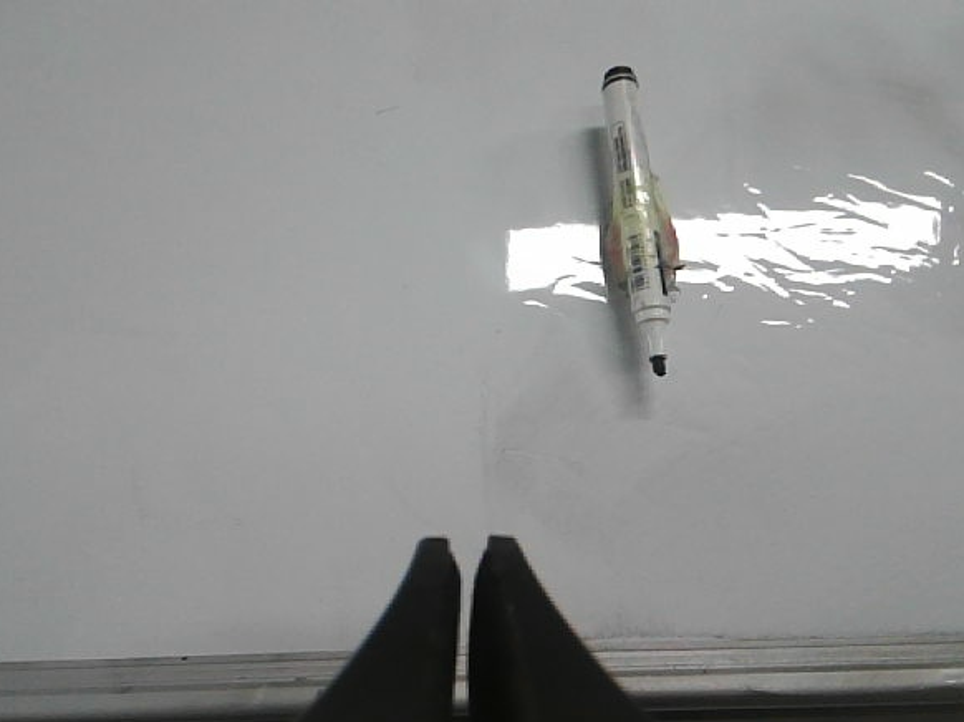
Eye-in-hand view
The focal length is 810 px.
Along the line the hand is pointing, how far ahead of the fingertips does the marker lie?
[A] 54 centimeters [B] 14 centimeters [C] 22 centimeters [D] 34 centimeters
C
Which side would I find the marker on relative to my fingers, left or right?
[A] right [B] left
A
